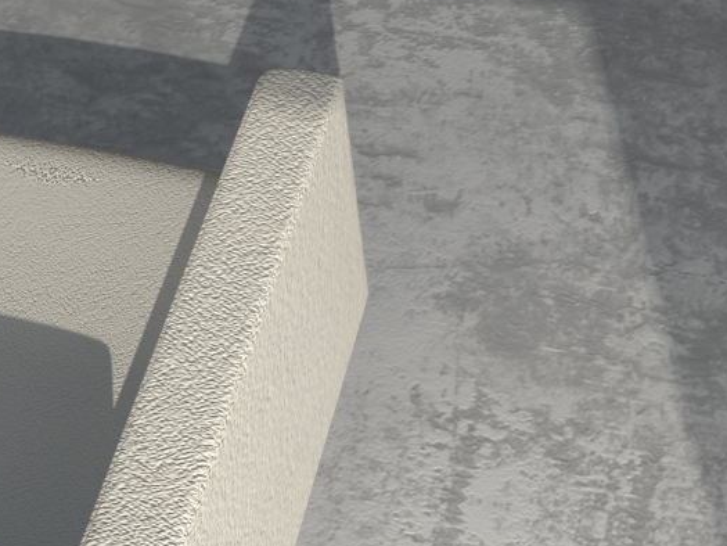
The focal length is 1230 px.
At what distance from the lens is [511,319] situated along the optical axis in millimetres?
1829

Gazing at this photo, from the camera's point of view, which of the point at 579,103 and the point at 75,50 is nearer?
the point at 579,103

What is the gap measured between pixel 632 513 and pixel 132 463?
813mm

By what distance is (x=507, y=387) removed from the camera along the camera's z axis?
1.77m

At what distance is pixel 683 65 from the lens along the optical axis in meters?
2.08

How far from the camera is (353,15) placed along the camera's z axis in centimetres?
218

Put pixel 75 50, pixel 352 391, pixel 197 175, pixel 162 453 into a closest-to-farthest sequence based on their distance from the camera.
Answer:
pixel 162 453 → pixel 197 175 → pixel 352 391 → pixel 75 50

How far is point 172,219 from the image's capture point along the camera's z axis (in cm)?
150

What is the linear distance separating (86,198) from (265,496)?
17.9 inches

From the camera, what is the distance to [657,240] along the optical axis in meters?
1.89

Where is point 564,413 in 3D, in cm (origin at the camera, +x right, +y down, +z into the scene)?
(29, 20, 174)

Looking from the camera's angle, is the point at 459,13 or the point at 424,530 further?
the point at 459,13

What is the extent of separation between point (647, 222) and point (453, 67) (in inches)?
17.4

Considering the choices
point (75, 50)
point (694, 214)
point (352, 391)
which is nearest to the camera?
point (352, 391)

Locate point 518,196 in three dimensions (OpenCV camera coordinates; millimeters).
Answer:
(247, -122, 1953)

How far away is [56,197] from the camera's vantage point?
1526 mm

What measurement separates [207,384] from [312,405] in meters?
0.33

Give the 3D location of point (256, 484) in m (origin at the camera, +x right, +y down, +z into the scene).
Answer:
(-0.11, 0.22, 1.26)

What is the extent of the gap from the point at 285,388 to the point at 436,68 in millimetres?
948

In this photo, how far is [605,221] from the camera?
6.28 ft

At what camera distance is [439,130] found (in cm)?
203

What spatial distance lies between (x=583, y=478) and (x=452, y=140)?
2.06 ft

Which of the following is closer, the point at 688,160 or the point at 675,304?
the point at 675,304
